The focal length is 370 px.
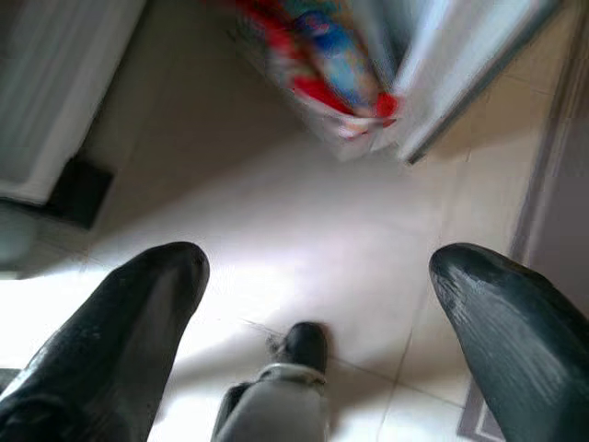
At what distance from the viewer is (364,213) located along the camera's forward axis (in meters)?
0.611

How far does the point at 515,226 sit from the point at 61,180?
0.765 metres

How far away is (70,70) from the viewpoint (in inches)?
23.24

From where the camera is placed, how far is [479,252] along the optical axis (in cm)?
8.4

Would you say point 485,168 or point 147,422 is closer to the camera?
point 147,422

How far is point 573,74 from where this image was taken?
62.2cm

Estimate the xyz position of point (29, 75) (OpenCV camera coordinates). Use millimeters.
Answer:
(-431, -232, 590)

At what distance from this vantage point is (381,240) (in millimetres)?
603

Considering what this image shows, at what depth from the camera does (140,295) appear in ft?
0.225

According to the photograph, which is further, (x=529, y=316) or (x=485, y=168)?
(x=485, y=168)

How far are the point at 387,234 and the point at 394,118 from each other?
271 millimetres

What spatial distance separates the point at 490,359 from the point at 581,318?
1.9 centimetres

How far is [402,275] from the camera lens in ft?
1.940

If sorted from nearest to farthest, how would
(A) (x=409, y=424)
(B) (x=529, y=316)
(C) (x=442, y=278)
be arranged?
(B) (x=529, y=316) → (C) (x=442, y=278) → (A) (x=409, y=424)

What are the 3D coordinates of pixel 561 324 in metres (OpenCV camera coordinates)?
(0.044, 0.018, 0.061)

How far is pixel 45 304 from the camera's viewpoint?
0.652m

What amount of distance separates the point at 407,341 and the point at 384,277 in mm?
103

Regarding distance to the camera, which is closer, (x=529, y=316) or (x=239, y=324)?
(x=529, y=316)

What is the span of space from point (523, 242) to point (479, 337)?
0.602 metres

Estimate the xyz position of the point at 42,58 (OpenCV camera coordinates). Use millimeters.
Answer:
(-412, -259, 593)

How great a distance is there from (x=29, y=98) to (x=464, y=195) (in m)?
0.721

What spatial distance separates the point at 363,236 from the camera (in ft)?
1.988

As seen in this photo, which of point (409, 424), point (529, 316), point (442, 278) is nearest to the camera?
point (529, 316)
